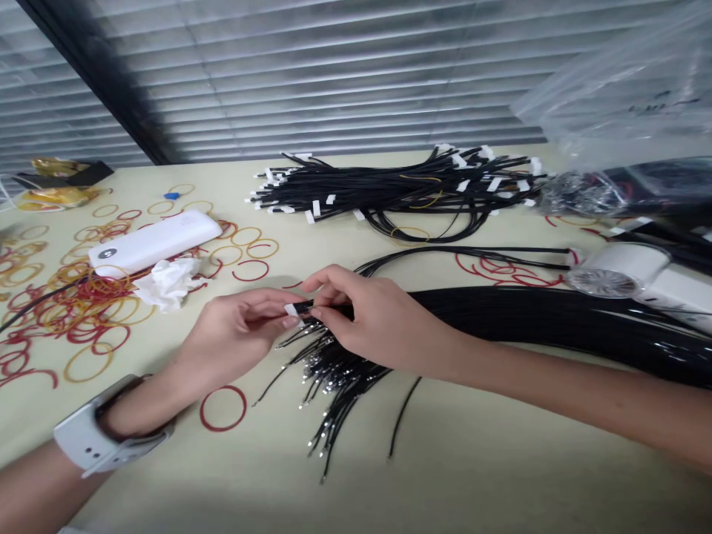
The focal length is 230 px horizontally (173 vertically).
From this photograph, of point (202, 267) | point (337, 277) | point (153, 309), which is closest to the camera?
point (337, 277)

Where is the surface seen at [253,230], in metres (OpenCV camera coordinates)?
(-0.140, -0.066, 0.294)

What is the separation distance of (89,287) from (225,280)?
6.22 inches

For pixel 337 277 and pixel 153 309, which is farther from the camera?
pixel 153 309

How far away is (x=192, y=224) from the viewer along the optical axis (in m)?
0.254

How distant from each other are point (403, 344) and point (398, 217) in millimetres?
226

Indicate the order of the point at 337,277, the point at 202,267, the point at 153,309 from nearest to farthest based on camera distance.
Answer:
the point at 337,277
the point at 153,309
the point at 202,267

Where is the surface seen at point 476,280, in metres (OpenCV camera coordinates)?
(0.114, 0.018, 0.258)

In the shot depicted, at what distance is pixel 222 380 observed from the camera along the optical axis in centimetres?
13.7

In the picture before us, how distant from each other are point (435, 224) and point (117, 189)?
55.4cm

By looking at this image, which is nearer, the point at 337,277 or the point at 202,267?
the point at 337,277

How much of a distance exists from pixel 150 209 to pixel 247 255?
0.760ft

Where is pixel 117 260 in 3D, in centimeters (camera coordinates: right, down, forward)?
(-26.7, -0.9, 21.3)

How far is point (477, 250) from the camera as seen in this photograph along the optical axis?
0.934 feet

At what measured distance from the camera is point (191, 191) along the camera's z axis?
0.354 meters

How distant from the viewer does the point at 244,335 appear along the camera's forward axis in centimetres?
15.5

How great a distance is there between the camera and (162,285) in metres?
0.187

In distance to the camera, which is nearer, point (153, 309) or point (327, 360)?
point (327, 360)

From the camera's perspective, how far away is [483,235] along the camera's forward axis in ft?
0.987

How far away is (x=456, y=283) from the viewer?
25.3 cm

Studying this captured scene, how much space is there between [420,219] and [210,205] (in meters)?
0.309

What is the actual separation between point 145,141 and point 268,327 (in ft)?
1.770

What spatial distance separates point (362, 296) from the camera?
0.155 m
